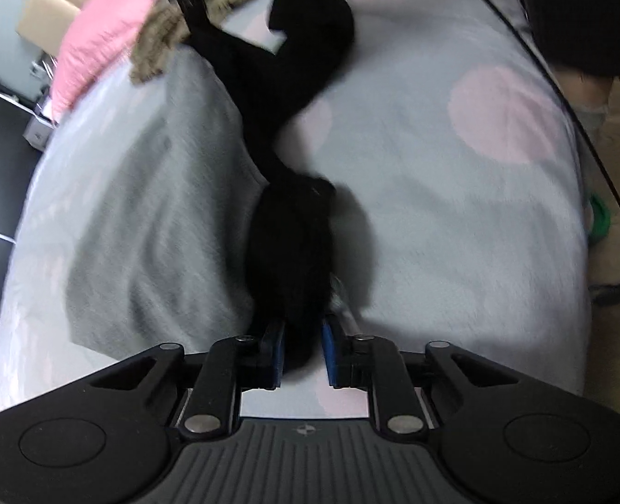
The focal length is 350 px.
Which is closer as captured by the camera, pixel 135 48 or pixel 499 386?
pixel 499 386

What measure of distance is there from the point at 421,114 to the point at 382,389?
0.175m

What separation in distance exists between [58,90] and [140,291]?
4.133 feet

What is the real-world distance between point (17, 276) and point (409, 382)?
4.398ft

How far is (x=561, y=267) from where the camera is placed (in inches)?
5.23

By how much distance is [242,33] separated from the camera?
34.9cm

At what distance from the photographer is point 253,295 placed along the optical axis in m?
0.184

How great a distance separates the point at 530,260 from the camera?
14.2 centimetres

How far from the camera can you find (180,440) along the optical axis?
0.058 m

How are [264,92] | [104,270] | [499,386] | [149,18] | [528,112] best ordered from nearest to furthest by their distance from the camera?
1. [499,386]
2. [528,112]
3. [104,270]
4. [264,92]
5. [149,18]

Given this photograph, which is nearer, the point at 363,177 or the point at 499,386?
the point at 499,386

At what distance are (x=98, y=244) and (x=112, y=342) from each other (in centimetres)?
6.2

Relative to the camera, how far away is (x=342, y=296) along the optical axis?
0.184 metres

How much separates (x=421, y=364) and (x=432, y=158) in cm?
13.2

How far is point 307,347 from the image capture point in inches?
7.09

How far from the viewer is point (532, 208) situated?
146 millimetres

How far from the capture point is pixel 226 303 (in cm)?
17.2

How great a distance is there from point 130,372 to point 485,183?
6.93 inches

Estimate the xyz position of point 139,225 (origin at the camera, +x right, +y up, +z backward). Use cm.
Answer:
(-10.2, 1.5, -18.7)

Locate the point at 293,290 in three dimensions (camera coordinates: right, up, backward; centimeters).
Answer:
(-0.8, -1.9, -17.3)

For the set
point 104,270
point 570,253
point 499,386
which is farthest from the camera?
point 104,270

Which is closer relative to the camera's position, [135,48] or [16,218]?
[135,48]

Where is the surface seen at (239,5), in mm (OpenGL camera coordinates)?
(-97, 339, -381)
